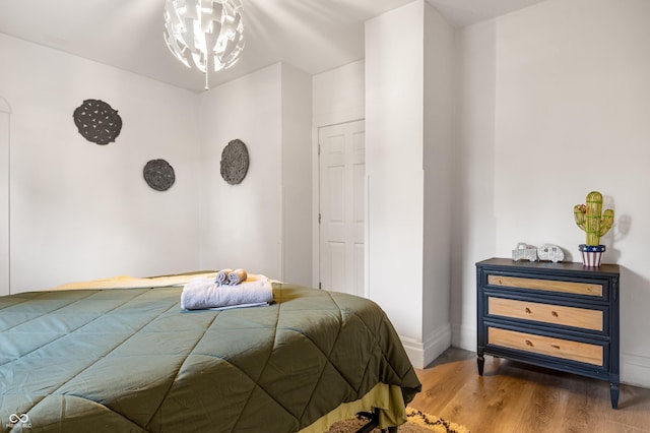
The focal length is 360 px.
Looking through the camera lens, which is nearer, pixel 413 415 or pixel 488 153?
pixel 413 415

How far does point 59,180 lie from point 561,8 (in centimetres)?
445

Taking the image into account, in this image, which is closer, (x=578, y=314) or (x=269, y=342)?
(x=269, y=342)

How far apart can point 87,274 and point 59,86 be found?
1829 millimetres

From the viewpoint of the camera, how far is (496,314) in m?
2.43

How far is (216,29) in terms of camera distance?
184 centimetres

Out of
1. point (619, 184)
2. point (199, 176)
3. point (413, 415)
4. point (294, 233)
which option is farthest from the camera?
point (199, 176)

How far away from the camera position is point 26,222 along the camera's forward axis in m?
3.21

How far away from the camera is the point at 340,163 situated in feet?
12.5

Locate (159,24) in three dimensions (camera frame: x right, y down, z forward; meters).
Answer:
(-1.36, -1.58, 2.97)

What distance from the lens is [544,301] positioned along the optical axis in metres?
2.26

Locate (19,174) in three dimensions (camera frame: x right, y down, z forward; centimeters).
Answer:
(-269, -37, 317)

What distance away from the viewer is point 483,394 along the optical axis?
7.27 ft

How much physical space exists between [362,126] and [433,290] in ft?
5.84

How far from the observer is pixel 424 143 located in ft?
8.68

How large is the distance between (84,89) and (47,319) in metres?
3.09

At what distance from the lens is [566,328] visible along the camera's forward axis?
7.18 feet

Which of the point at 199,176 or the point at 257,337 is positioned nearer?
the point at 257,337

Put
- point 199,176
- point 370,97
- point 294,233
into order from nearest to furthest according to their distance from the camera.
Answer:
point 370,97 < point 294,233 < point 199,176

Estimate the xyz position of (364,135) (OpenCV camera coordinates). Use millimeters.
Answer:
(397, -819, 3654)

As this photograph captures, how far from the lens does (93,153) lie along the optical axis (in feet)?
12.0

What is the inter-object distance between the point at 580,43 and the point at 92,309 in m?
3.36

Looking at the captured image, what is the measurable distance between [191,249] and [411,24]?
3.46 meters
